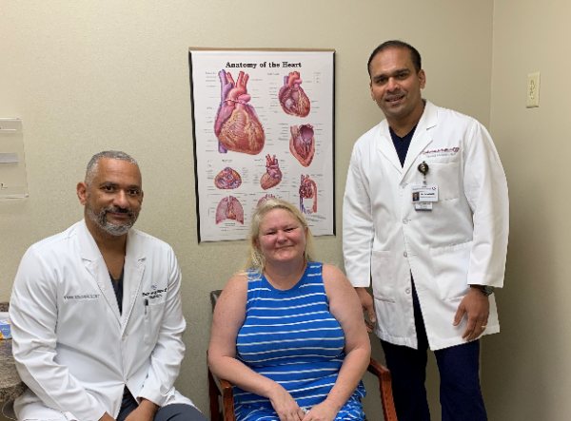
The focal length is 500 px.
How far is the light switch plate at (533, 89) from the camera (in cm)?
218.0
